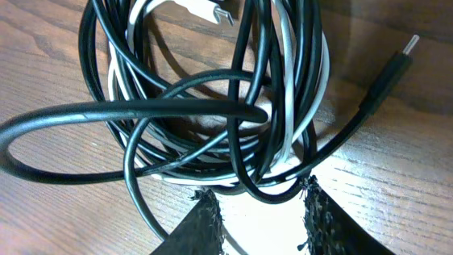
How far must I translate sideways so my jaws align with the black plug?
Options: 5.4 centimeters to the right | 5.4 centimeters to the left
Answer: 5.4 centimeters to the right
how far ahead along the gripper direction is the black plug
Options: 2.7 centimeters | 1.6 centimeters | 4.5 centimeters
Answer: 2.7 centimeters
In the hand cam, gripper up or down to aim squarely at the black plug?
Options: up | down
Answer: up
